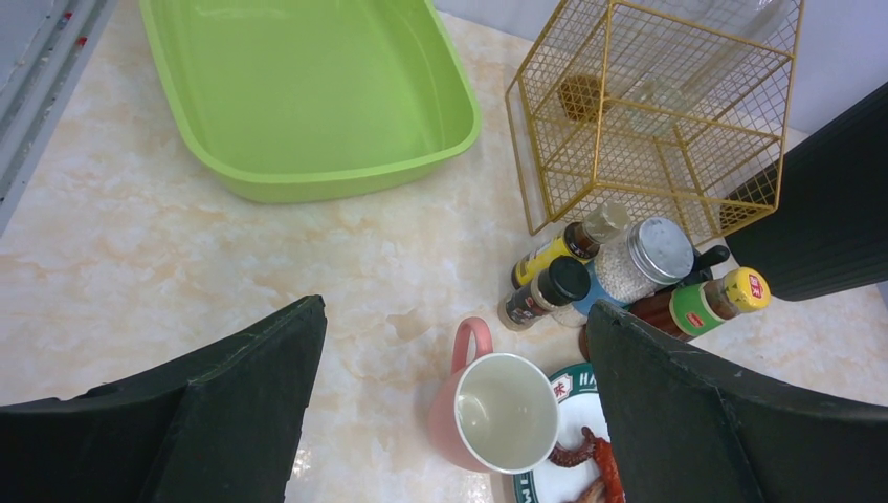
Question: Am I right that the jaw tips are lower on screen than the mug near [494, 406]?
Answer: No

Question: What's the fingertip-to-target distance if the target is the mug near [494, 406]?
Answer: Roughly 10.4 inches

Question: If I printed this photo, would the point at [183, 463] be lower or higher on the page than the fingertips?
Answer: Lower

